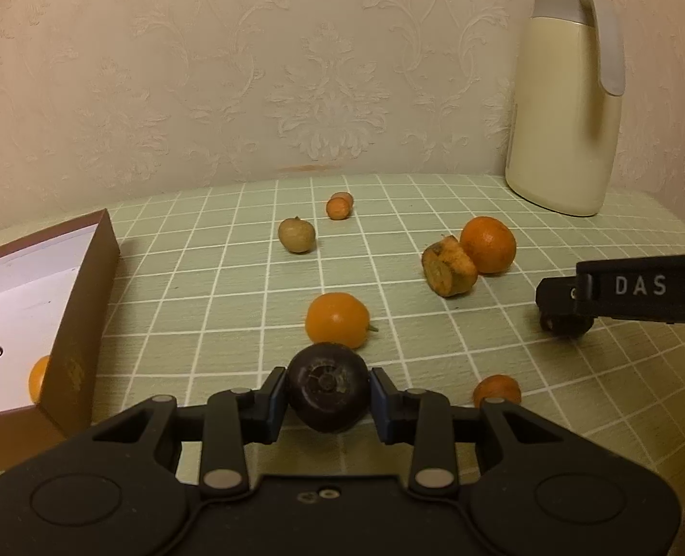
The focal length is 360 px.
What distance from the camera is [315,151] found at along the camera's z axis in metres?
0.410

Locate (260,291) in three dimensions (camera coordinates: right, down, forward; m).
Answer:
(-0.054, 0.008, 0.233)

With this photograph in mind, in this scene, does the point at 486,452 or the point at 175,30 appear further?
the point at 175,30

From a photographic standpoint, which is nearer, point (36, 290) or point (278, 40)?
point (36, 290)

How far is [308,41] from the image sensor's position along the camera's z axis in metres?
0.334

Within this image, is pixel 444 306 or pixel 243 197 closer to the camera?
pixel 444 306

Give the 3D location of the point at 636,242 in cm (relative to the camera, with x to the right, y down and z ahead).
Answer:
(32.6, -4.2, 29.8)

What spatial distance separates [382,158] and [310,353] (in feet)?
1.112

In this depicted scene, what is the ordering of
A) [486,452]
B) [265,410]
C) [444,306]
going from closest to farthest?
[486,452] → [265,410] → [444,306]

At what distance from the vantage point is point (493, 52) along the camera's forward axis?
0.353 metres

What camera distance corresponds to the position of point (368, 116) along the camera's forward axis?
39.4 cm

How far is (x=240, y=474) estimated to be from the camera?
0.196 feet

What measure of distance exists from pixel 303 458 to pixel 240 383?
0.054m

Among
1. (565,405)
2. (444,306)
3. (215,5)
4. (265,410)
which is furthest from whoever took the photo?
(215,5)

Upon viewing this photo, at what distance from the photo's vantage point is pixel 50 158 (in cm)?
34.4

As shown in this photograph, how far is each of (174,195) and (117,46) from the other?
0.206 meters

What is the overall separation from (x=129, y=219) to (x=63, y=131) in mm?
182

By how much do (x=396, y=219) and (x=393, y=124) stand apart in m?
0.158

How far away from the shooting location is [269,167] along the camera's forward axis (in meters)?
0.414

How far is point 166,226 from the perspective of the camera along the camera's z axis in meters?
0.314

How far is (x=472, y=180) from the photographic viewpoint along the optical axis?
0.403 metres

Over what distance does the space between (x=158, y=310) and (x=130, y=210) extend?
20.0cm

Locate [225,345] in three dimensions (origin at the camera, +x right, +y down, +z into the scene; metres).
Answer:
(-0.066, 0.038, 0.192)
